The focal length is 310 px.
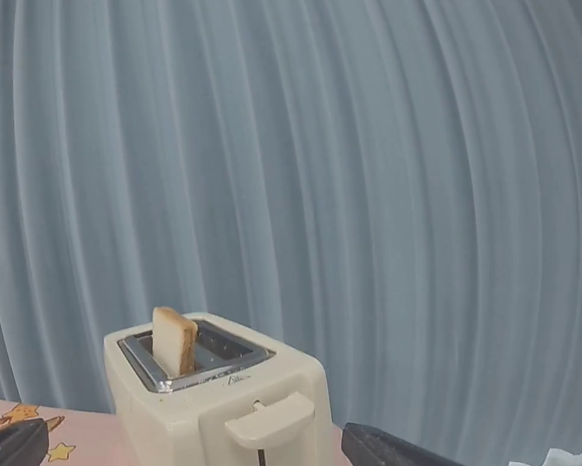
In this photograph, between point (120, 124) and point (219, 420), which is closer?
point (219, 420)

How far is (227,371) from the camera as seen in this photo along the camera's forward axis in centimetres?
19.7

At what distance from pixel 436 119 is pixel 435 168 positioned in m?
0.14

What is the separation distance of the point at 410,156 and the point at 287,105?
0.36 metres

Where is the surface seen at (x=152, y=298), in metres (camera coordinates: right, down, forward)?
(-0.399, 0.191, 0.842)

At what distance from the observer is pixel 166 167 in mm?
848

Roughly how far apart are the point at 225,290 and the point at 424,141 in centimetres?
70.3

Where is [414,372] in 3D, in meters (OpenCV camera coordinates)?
(0.388, 0.401, 0.901)

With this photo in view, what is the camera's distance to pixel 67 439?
292 mm

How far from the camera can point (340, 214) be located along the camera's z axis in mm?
875

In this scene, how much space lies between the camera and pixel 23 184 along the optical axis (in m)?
0.81

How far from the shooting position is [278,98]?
0.88 meters

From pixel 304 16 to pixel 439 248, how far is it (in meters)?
0.75

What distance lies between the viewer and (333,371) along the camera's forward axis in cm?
91.2

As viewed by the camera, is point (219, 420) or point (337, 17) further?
point (337, 17)

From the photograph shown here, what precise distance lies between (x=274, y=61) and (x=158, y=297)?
2.517ft

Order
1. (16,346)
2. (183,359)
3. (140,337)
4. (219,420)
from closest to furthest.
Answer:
(219,420)
(183,359)
(140,337)
(16,346)

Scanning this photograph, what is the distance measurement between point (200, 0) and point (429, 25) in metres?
0.70

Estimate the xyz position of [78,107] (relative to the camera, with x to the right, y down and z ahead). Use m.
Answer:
(-0.649, -0.433, 0.826)

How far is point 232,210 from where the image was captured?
88.6 cm

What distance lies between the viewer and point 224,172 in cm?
88.3

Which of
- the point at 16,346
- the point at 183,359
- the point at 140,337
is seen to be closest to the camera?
the point at 183,359

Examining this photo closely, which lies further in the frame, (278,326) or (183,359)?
(278,326)
